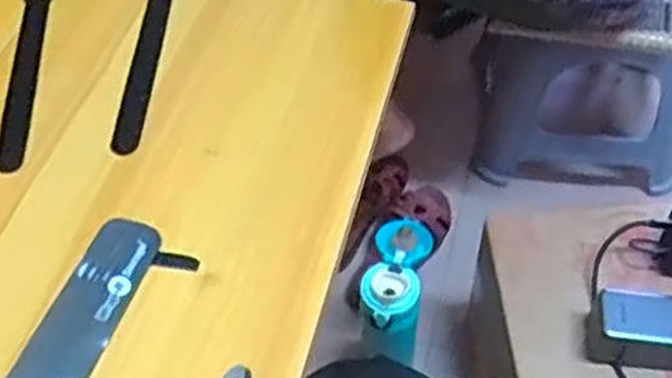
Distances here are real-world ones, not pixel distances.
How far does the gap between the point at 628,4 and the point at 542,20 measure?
0.096 metres

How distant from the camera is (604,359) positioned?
0.759m

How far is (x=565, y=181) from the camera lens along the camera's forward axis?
116.9 cm

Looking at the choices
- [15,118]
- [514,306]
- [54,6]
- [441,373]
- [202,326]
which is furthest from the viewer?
[441,373]

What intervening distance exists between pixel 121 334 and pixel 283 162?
0.160 m

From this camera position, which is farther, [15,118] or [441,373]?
[441,373]

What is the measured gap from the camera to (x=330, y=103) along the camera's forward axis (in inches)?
24.09

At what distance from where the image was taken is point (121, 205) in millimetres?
546

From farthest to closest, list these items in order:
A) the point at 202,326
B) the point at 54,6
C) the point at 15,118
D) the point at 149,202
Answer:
the point at 54,6
the point at 15,118
the point at 149,202
the point at 202,326

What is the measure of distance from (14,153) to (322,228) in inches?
8.77

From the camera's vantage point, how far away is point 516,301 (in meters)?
0.809

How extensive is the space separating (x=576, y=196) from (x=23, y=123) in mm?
814

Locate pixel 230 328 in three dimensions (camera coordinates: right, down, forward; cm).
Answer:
(-6.2, 8.2, 48.7)

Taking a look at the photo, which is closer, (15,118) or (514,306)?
(15,118)

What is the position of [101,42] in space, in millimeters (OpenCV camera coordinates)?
(-180, -113, 648)

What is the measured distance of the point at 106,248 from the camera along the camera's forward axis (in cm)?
52.1

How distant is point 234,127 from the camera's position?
59.4 centimetres

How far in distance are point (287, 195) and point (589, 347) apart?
0.379 metres

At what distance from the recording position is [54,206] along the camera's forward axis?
0.544 metres

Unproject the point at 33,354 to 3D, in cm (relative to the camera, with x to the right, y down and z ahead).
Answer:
(-17.2, 9.5, 48.1)

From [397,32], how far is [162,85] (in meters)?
0.187

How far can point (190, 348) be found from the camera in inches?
18.96

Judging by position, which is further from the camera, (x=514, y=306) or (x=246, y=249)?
(x=514, y=306)
